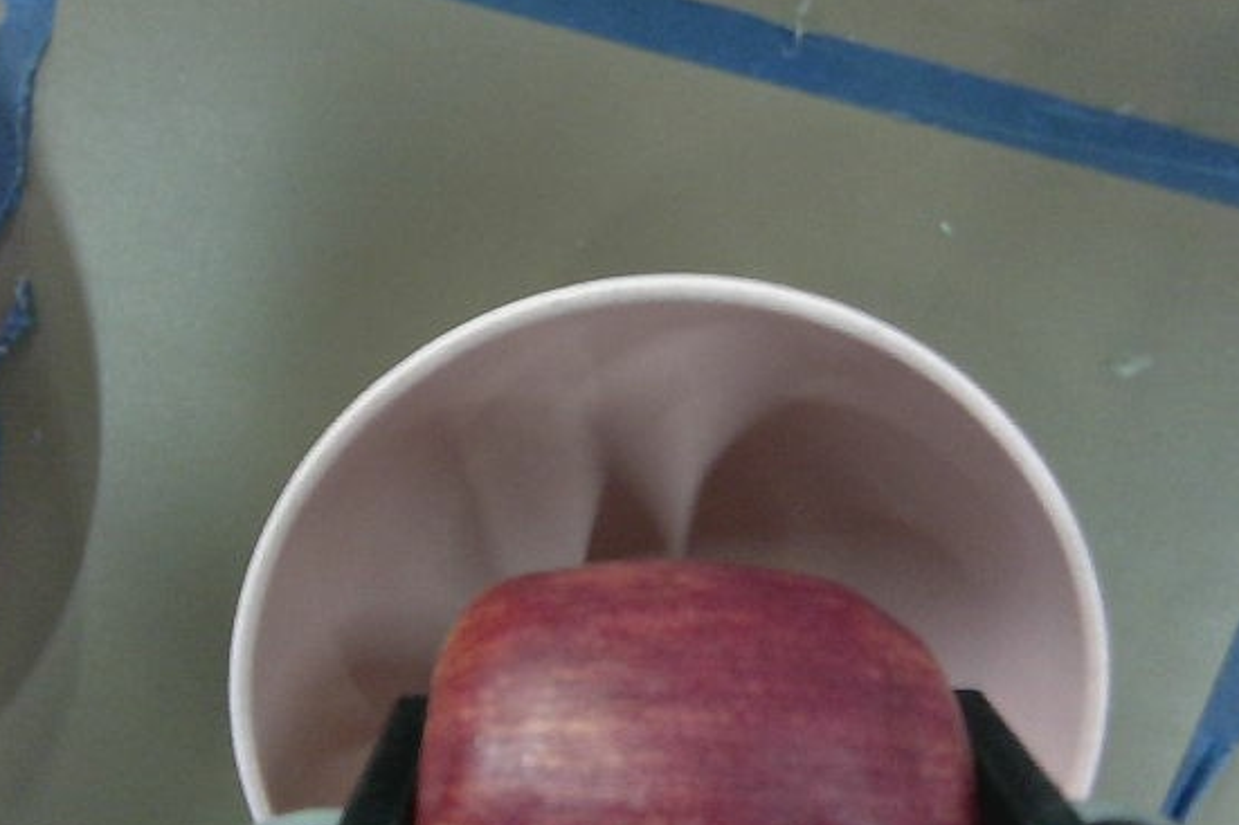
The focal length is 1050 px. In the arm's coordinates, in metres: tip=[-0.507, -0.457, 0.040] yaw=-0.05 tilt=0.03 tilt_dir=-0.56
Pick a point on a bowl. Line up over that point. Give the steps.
Bowl: pixel (547, 441)
Where the gripper would land: (685, 748)
Error right in the image ≈ -0.022 m
Error up in the image ≈ 0.041 m
Image right, in the arm's axes = (cos(yaw), sin(yaw)) = (cos(-0.05), sin(-0.05)) = (0.999, -0.050)
Image up, in the arm's axes = (-sin(yaw), cos(yaw)) = (0.050, 0.999)
Move = error right * image right + error up * image up = -0.022 * (0.999, -0.050) + 0.041 * (0.050, 0.999) = (-0.020, 0.042) m
Target = tip + move = (-0.507, -0.457) + (-0.020, 0.042) = (-0.527, -0.415) m
Distance to move = sqrt((-0.020)^2 + 0.042^2) = 0.047 m
Lined up before the move (within 0.02 m)? 0.047 >= 0.02, so no
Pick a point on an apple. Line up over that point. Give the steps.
Apple: pixel (695, 733)
Where the gripper would land: (685, 748)
Error right in the image ≈ -0.001 m
Error up in the image ≈ 0.019 m
Image right, in the arm's axes = (cos(yaw), sin(yaw)) = (cos(-0.05), sin(-0.05)) = (0.999, -0.050)
Image up, in the arm's axes = (-sin(yaw), cos(yaw)) = (0.050, 0.999)
Move = error right * image right + error up * image up = -0.001 * (0.999, -0.050) + 0.019 * (0.050, 0.999) = (0.000, 0.019) m
Target = tip + move = (-0.507, -0.457) + (0.000, 0.019) = (-0.507, -0.438) m
Distance to move = sqrt(0.000^2 + 0.019^2) = 0.019 m
Lined up before the move (within 0.02 m)? 0.019 < 0.02, so yes
